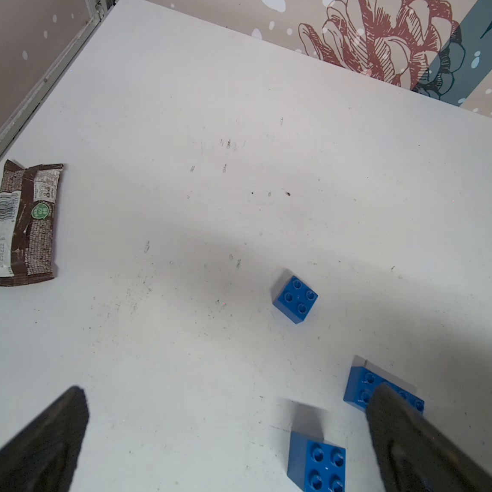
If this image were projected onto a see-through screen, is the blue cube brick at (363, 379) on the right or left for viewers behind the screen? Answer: left
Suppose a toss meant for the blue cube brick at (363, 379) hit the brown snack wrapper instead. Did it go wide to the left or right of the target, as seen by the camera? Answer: left
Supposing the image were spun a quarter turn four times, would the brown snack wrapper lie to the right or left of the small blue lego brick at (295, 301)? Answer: left
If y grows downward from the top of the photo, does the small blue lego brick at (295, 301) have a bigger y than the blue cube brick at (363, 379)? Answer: no
